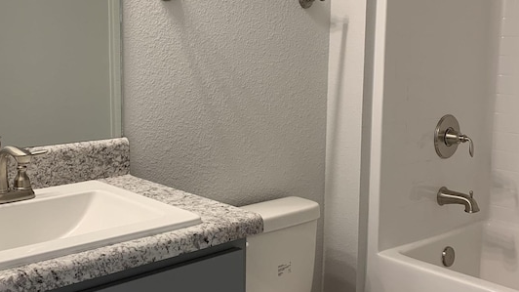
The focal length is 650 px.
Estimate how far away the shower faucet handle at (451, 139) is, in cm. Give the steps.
Edges: (448, 114), (448, 158)
Real size ≈ 16.1 cm
Size in the image = 158 − 114 = 44 px
Depth = focal length × real size ÷ size in the image = 650 × 16.1 ÷ 44 = 237.8 cm
